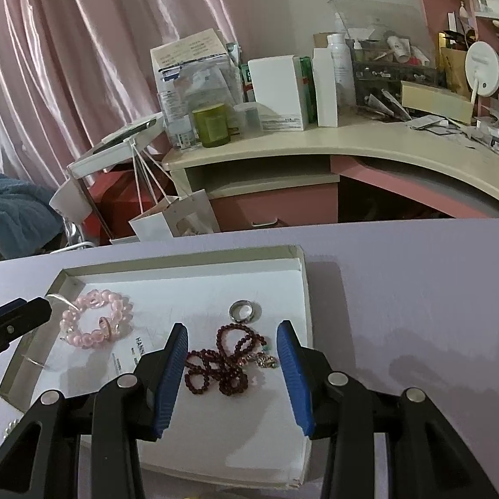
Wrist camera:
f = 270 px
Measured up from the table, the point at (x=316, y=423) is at 10.3 centimeters.
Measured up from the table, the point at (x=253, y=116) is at 3.8 centimeters.
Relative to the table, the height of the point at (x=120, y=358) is 0.0 centimeters.
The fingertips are 7.1 centimeters off the table.
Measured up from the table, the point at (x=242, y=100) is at 8.2 centimeters.
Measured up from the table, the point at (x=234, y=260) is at 1.6 centimeters.
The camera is 18.3 centimeters above the table.
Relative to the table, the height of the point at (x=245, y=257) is 1.8 centimeters.
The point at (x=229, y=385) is 0.0 centimeters above the table.
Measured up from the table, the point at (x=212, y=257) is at 2.1 centimeters.
